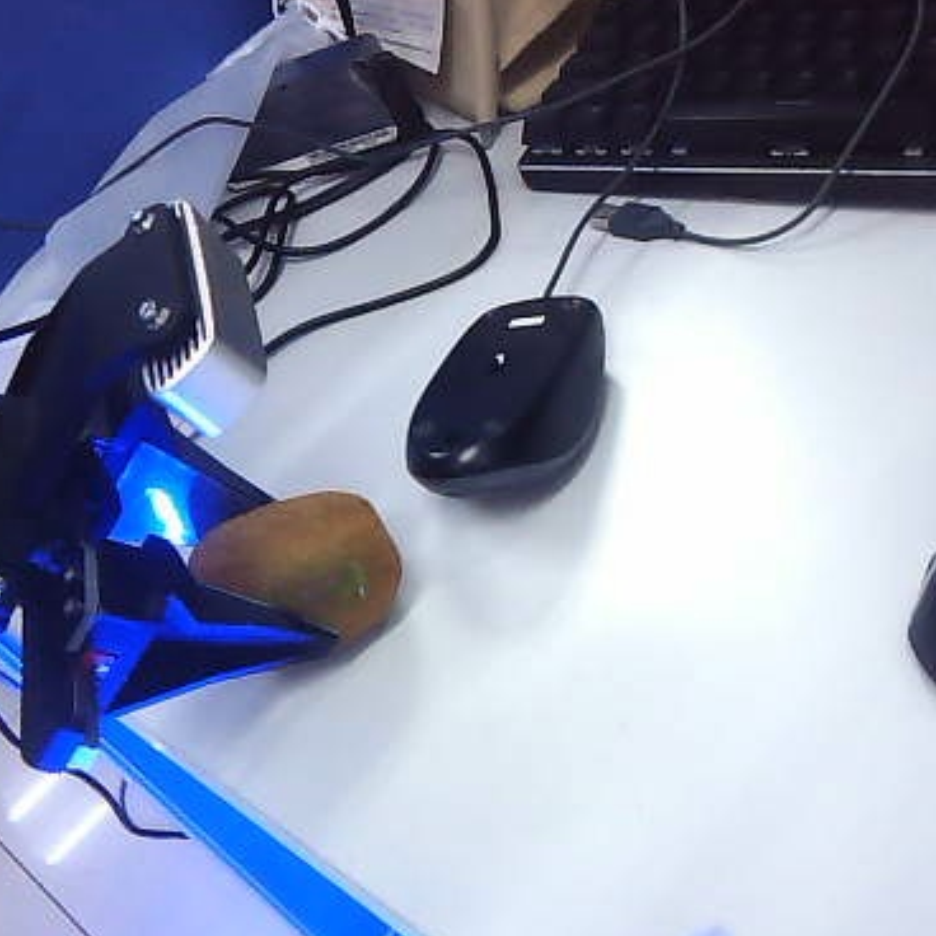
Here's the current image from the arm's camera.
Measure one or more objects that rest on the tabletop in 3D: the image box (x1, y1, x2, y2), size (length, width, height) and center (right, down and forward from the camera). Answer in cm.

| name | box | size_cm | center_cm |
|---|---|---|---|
| black computer mouse | [407, 298, 605, 496] | [9.9, 5.4, 4.5] | [1.9, -2.0, 42.3] |

